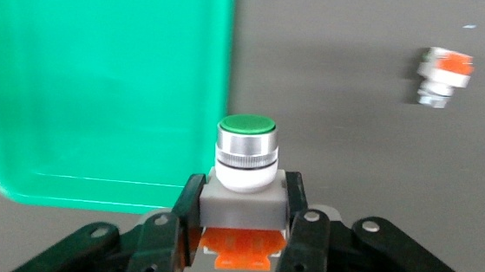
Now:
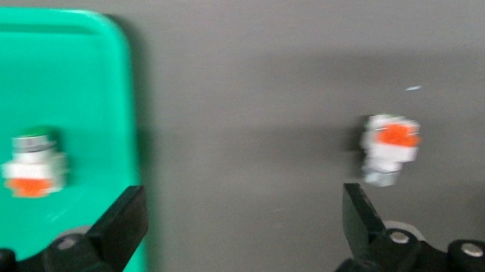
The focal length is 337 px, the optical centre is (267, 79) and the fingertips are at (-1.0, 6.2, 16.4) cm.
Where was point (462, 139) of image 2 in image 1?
out of view
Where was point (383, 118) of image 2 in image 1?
[441, 49]
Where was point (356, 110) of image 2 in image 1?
[418, 41]
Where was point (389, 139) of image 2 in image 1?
[447, 66]
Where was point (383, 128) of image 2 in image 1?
[442, 57]
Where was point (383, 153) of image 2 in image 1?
[440, 78]
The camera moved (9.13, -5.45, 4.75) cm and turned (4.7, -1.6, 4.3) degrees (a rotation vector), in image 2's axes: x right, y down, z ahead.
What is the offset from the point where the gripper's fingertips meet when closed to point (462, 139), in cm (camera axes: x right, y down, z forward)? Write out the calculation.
Same point in image 1: out of view, so can't triangulate
Depth ≈ 33.5 cm
Right of the camera = (x − centre x) × depth / focal length = (462 − 267) × 33.5 / 337 = 19.4 cm
Down from the camera = (y − centre y) × depth / focal length = (139 − 79) × 33.5 / 337 = 6.0 cm
Offset = (right, down, depth) − fingertips = (19.4, 6.0, 33.5) − (-1.0, 6.2, 16.4) = (20.4, -0.2, 17.1) cm
Would the fingertips close on that exact spot? no
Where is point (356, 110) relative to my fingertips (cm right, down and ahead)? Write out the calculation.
Same point in image 1: (418, 41)
Lens distortion: small
Corrected for the turn = (418, 41) rotated by (-4.7, 1.6, -4.3) degrees = (426, 57)
Disparity in x = 426 − 356 = 70 px
Pixels from centre = 426 − 267 = 159 px
Depth = (focal length × move right − pixels from centre × move ahead) / disparity = (337 × 9.13 − 159 × 4.75) / 70 = (3076.81 − 755.25) / 70 = 2321.56 / 70 = 33.2 cm
Right of the camera = (x − centre x) × depth / focal length = (356 − 267) × 33.2 / 337 = 8.8 cm
Down from the camera = (y − centre y) × depth / focal length = (110 − 79) × 33.2 / 337 = 3.1 cm
Offset = (right, down, depth) − fingertips = (8.8, 3.1, 33.2) − (-1.0, 6.2, 16.4) = (9.8, -3.1, 16.8) cm
Would the fingertips close on that exact spot? no
